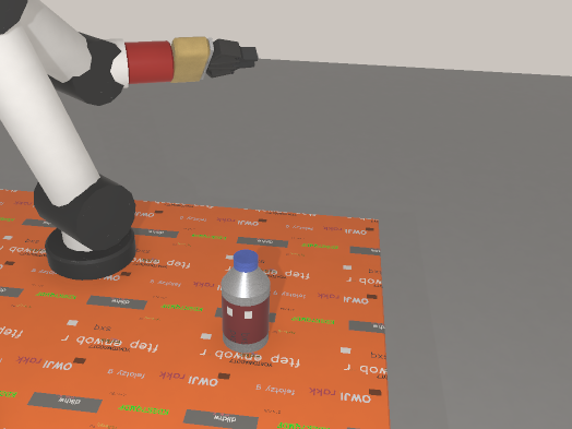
Which is further off, the point at (34, 217) or the bottle at pixel (246, 304)? Answer in a sentence. Answer: Of the two, the point at (34, 217) and the bottle at pixel (246, 304), the farther is the point at (34, 217).
Straight-line distance, the bottle at pixel (246, 304) to the point at (260, 277)? Answer in a sentence. Answer: Taking depth into account, the bottle at pixel (246, 304) and the point at (260, 277) are 3.6 cm apart.
How far away from the viewer does the point at (325, 197) sit? Answer in a sentence. Answer: Relative to the camera, the point at (325, 197) sits at a depth of 297.1 cm.
What is the distance between the camera and the point at (377, 311)? Answer in a sentence. Answer: From the lens, the point at (377, 311) is about 85.9 cm away.
What's the spatial distance between the point at (34, 217) and the point at (325, 197)? Answer in a sentence. Answer: As the crow flies, the point at (34, 217) to the point at (325, 197) is 203.4 cm.
What's the depth of the point at (16, 352) in this frame? Answer in a sentence. Answer: In this image, the depth of the point at (16, 352) is roughly 76.3 cm.
Say the depth of the point at (260, 277). Answer in a sentence. Answer: Looking through the camera, the point at (260, 277) is about 74.4 cm away.
